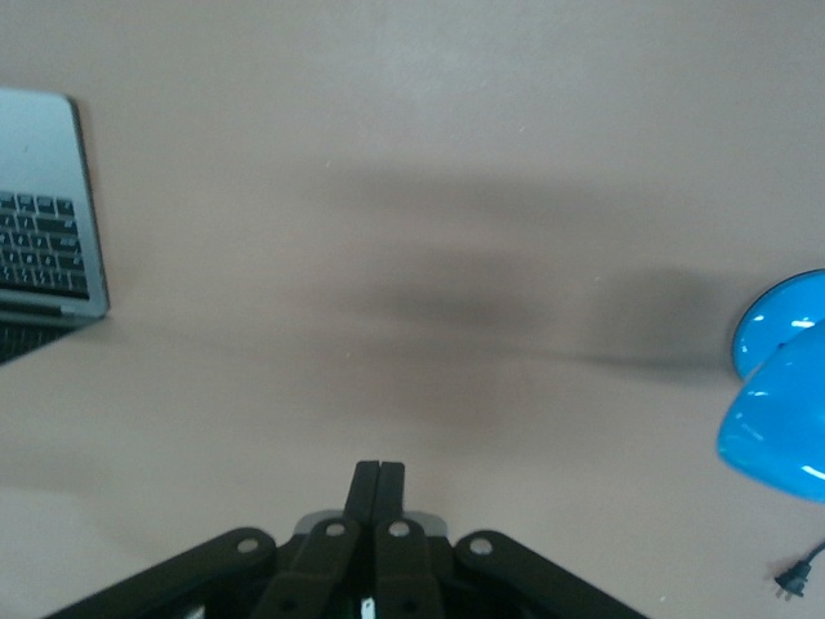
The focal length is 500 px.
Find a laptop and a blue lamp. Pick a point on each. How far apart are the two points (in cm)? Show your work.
Laptop: pixel (53, 283), depth: about 50.3 cm
Blue lamp: pixel (771, 432), depth: about 26.0 cm
Offset across the image: about 56.4 cm
Depth offset = 50.3 - 26.0 = 24.3 cm
Distance = sqrt(offset across the image^2 + depth offset^2) = sqrt(56.4^2 + 24.3^2) = 61.4 cm
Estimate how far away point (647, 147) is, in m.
0.42
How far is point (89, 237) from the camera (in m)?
0.48
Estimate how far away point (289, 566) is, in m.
0.10
